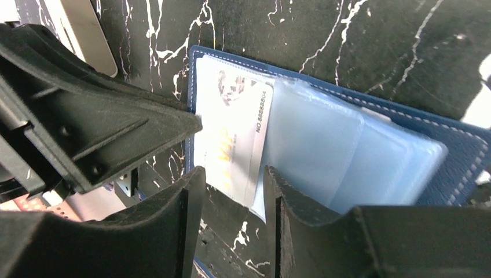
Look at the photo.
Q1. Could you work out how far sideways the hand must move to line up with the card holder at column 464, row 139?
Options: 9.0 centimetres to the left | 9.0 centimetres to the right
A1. 9.0 centimetres to the right

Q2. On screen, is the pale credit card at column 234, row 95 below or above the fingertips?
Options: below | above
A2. above

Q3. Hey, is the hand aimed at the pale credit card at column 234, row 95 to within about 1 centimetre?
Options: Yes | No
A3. No

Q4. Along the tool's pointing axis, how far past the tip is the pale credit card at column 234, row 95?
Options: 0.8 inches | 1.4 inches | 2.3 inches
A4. 1.4 inches

